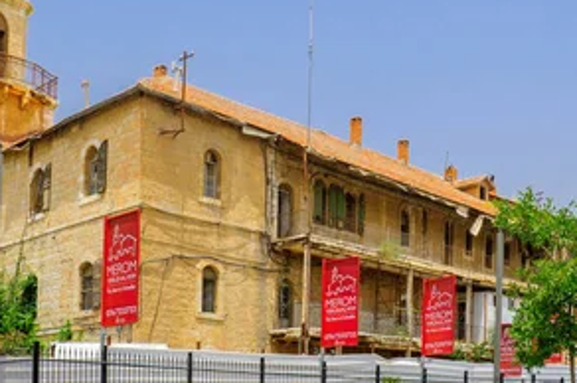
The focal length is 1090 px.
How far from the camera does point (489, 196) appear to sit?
51222mm

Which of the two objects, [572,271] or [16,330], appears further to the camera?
[16,330]

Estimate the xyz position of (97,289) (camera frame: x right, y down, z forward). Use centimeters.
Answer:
(-566, 291, 3228)

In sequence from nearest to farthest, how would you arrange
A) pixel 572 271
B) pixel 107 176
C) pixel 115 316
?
pixel 572 271 < pixel 115 316 < pixel 107 176

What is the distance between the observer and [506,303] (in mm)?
44540

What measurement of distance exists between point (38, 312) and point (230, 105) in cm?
984

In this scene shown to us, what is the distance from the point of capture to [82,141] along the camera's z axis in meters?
34.2

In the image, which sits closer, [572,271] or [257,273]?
[572,271]

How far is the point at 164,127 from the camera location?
32.2 metres

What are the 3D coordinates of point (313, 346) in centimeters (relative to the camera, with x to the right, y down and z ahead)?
(78, 498, 3534)

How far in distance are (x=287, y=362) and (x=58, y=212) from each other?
533 inches

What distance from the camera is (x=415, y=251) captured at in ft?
135

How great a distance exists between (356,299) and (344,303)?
37 centimetres

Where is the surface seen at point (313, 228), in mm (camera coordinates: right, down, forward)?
(810, 1206, 36254)

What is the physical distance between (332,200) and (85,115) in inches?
363

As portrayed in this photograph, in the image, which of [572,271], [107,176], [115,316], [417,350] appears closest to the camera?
[572,271]

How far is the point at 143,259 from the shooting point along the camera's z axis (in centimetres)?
3128

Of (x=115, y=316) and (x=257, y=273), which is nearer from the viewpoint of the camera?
(x=115, y=316)

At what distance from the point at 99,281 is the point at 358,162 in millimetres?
11591

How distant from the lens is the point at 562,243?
1431cm

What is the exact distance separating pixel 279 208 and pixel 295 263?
1868mm

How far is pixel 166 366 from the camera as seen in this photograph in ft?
61.2

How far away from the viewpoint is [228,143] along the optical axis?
34040 mm
